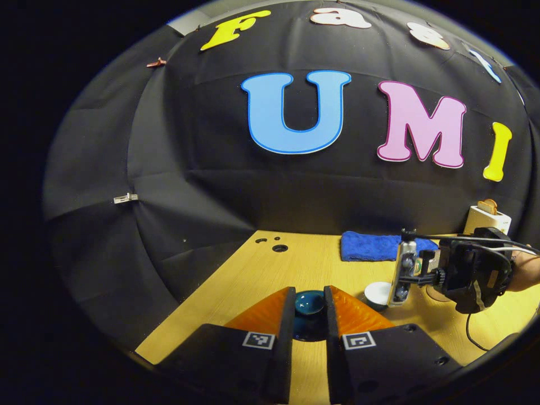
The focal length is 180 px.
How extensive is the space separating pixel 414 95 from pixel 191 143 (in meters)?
0.786

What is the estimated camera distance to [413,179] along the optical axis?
449 mm

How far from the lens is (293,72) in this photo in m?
0.422

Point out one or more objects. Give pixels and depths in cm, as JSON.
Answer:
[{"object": "dark teal lid", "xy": [309, 304], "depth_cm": 10.5}, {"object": "table", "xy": [260, 275], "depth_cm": 44.7}, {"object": "white teacup", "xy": [377, 293], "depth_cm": 27.7}]

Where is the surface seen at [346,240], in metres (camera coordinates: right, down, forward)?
(0.258, 0.149, 0.564)

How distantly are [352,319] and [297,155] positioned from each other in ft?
1.695

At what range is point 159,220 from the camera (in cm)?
59.6

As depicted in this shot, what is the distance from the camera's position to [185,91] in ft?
1.726

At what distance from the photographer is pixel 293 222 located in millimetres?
680

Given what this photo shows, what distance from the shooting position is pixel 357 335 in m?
0.053

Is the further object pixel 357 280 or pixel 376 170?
pixel 376 170

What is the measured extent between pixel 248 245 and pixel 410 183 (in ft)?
2.042

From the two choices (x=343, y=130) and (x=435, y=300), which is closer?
(x=435, y=300)

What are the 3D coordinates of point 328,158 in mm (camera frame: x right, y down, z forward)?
(173, -154, 509)

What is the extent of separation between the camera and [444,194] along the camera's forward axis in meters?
0.422

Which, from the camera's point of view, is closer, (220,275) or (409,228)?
(220,275)

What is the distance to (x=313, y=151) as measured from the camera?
19.85 inches

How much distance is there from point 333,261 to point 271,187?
0.342 meters
